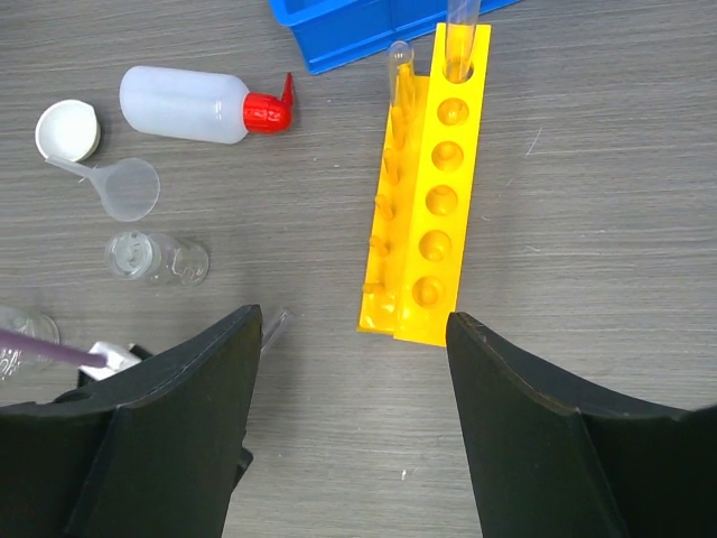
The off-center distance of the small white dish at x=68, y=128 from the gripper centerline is 0.286 m to the left.
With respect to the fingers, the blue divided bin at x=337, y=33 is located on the left.
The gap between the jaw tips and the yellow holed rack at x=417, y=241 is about 0.160 m.
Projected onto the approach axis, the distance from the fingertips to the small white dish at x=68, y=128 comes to 0.298 m.
